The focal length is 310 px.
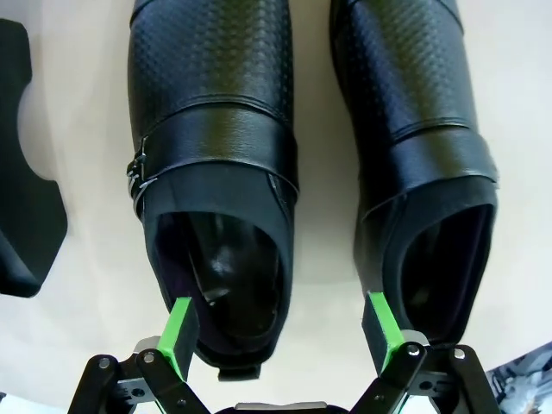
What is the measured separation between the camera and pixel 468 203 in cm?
11.2

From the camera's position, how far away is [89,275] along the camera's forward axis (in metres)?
0.236

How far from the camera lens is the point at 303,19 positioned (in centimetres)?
16.2

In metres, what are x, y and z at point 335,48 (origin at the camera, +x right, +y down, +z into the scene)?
(0.034, -0.093, 0.159)

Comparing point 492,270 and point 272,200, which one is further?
point 492,270

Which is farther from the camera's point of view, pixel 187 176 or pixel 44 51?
pixel 44 51

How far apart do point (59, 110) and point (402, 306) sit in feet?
0.819

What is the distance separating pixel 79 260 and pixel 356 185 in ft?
0.763

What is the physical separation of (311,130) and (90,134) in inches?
5.89

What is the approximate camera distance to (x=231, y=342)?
155mm

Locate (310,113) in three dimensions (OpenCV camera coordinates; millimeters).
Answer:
(21, -62, 189)

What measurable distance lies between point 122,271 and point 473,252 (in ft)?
0.835

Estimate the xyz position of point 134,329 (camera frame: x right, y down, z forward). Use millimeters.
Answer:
(-138, 114, 269)

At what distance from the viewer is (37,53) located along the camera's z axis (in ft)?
0.496

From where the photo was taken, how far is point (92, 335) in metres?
0.272

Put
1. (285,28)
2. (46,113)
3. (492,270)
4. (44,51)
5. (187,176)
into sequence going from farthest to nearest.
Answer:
(492,270) > (46,113) > (44,51) > (285,28) > (187,176)

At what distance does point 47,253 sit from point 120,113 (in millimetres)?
112

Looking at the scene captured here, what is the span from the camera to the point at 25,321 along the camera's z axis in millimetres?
264

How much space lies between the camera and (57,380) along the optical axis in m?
0.321

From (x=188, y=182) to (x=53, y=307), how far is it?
26.6 cm

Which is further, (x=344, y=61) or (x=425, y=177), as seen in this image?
(x=344, y=61)

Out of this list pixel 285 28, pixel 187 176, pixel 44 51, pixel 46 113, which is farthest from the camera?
pixel 46 113

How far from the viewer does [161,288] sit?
0.147 m
